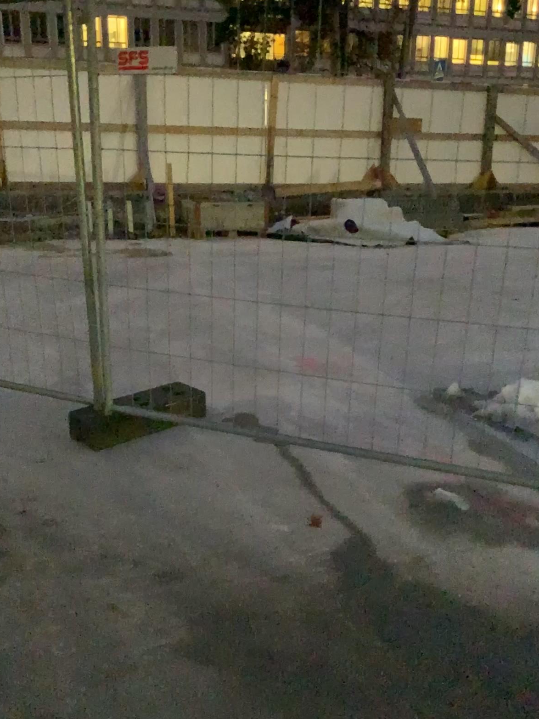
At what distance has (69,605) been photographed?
226 centimetres

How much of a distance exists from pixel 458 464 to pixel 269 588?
115cm

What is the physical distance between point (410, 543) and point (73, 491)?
137cm

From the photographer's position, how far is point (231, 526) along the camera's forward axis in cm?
276

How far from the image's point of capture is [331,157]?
279 cm

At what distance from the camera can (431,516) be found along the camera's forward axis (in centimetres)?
288

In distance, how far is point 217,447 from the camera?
343cm

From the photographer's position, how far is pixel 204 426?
3610 mm

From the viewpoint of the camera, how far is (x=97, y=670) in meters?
1.99

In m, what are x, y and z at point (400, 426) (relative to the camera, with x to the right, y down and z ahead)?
(0.63, 0.32, 3.52)

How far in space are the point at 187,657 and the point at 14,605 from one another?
0.60 meters

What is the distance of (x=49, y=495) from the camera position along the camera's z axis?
2.94 metres

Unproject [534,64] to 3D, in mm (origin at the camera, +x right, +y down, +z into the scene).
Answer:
(880, -978, 2471)

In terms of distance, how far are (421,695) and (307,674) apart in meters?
0.31

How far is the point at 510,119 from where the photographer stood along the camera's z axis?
8.36 ft

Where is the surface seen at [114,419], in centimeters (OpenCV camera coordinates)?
(-76, 30, 355)

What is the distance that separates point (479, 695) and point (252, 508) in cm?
117
